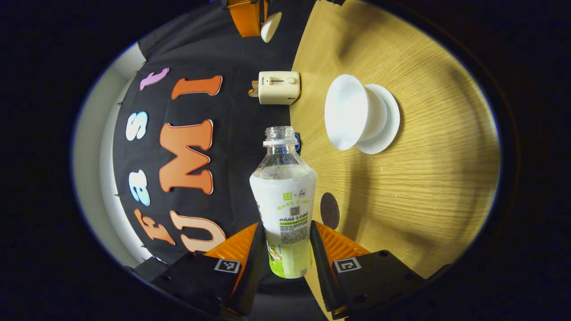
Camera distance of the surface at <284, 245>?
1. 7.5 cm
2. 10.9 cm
2

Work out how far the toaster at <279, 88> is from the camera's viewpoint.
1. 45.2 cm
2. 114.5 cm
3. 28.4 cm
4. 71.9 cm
1

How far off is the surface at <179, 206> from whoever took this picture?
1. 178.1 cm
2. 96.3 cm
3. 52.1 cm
3

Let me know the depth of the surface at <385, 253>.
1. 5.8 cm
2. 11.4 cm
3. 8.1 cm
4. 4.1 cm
1

